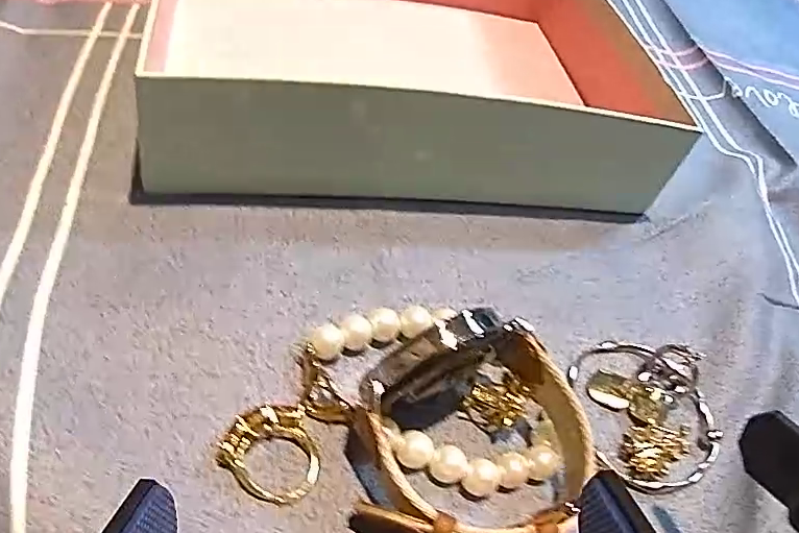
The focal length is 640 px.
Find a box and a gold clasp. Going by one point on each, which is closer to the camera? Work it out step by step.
Box: pixel (321, 49), depth ≈ 26.4 cm
Gold clasp: pixel (275, 420), depth ≈ 15.7 cm
Depths: 15.7 < 26.4
Closer: gold clasp
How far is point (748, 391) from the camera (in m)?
0.195
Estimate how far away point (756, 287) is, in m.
0.225
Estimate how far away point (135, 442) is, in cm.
14.5
